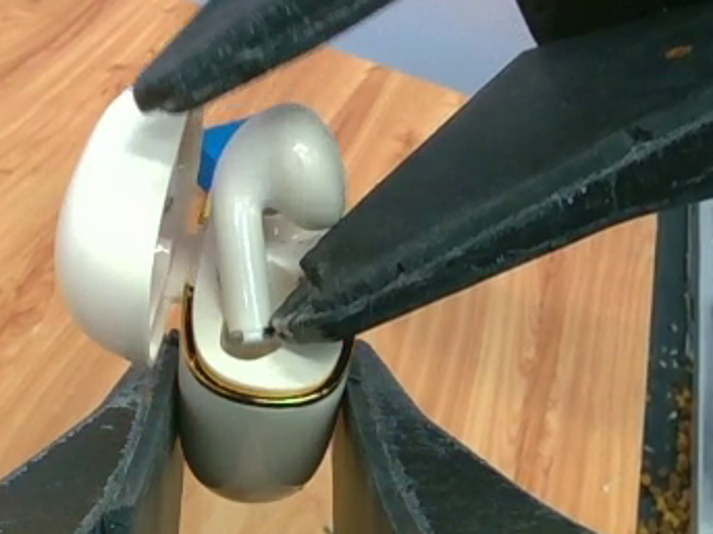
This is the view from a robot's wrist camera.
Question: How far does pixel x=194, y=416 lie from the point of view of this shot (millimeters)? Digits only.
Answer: 114

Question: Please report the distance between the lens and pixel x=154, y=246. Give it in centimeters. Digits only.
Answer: 10.2

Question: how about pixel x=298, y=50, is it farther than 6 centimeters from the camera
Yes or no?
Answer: Yes.

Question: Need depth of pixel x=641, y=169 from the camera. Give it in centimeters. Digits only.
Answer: 10.7

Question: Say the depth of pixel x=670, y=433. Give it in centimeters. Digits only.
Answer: 57.9

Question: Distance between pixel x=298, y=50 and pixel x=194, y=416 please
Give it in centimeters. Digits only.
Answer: 4.8

